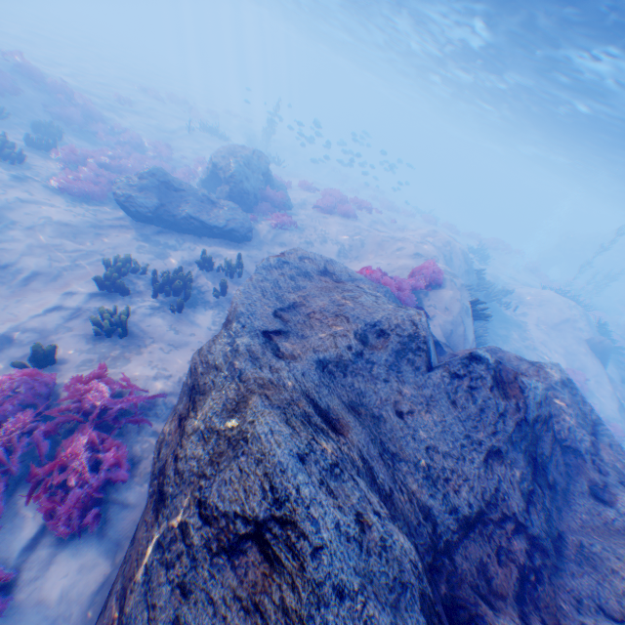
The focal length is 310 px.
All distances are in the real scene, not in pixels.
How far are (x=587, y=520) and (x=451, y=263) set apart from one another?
45.8ft

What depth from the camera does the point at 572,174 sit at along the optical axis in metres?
41.7

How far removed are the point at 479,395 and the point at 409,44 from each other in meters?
32.5

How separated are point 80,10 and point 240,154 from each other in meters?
69.0

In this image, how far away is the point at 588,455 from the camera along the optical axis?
5.74m

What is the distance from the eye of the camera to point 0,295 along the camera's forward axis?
25.2ft

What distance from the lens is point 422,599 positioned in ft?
9.37

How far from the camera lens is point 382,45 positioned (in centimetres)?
3133

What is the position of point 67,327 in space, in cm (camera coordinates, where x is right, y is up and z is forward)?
(-592, -37, 756)

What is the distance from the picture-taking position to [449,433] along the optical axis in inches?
187

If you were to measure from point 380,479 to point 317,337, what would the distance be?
7.75 feet

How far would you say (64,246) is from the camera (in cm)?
941

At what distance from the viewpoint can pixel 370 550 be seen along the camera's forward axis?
2.82 meters

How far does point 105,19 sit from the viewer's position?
202ft

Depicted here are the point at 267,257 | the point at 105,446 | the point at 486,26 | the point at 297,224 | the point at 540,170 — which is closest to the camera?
the point at 105,446

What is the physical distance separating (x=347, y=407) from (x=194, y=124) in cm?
3080

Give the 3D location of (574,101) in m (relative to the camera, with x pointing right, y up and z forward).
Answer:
(16.35, 13.18, 19.48)

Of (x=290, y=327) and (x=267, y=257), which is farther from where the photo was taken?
(x=267, y=257)

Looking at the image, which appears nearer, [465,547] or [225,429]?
[225,429]

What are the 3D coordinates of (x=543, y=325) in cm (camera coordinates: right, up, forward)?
(1401, -80, 1895)

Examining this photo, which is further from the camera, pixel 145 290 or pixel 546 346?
pixel 546 346

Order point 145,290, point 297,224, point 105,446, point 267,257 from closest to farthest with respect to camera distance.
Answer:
1. point 105,446
2. point 267,257
3. point 145,290
4. point 297,224

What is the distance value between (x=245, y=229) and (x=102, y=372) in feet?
27.6
